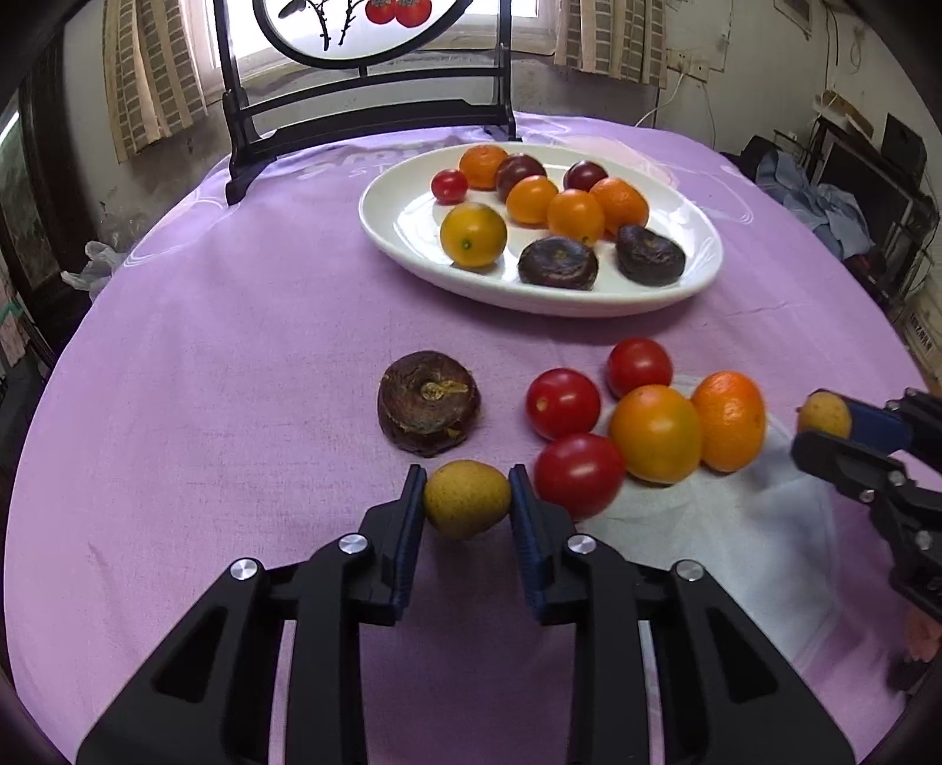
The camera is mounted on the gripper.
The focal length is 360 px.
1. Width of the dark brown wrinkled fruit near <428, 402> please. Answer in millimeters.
40 millimeters.
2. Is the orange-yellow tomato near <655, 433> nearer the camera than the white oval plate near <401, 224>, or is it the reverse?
The orange-yellow tomato.
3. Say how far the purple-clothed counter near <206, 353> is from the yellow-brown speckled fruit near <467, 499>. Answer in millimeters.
174 millimeters.
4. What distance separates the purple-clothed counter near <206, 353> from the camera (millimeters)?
172 millimeters.
